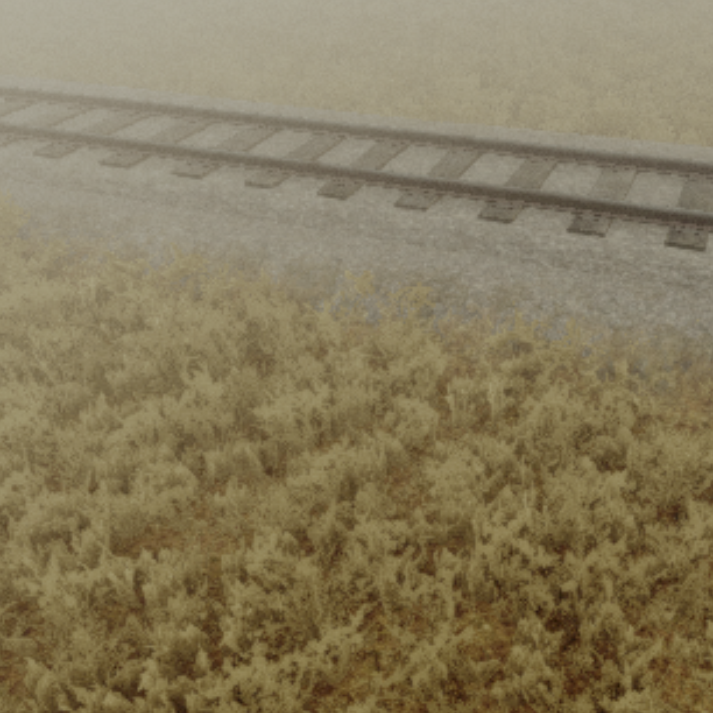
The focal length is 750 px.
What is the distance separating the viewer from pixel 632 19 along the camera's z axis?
19.0m

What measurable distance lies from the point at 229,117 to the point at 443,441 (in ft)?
25.0

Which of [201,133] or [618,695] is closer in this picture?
[618,695]

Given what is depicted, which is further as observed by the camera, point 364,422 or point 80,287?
point 80,287

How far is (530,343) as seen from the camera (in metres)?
7.31

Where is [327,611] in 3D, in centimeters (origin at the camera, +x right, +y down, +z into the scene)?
(-18, 172, 496)

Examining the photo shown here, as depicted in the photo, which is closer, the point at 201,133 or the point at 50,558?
the point at 50,558

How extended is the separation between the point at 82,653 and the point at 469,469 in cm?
294

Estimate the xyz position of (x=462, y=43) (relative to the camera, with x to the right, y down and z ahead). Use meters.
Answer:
(2.48, -7.00, 17.15)

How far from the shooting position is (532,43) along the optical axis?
1771cm

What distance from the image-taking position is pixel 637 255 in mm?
7827

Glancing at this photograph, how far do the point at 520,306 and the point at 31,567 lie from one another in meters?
4.89

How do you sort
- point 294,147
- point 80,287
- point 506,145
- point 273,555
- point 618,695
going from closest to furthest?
1. point 618,695
2. point 273,555
3. point 80,287
4. point 506,145
5. point 294,147

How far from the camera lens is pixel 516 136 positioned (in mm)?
11514

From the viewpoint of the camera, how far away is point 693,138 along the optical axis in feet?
37.9

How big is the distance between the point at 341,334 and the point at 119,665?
3.87 meters

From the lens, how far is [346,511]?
226 inches

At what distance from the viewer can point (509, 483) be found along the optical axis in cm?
606

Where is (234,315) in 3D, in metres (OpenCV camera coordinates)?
(-1.25, -0.41, 8.17)

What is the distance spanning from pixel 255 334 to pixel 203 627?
3.47 metres

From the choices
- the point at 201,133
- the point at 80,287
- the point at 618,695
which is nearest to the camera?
the point at 618,695

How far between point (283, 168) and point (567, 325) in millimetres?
4920

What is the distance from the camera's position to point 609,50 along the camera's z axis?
598 inches
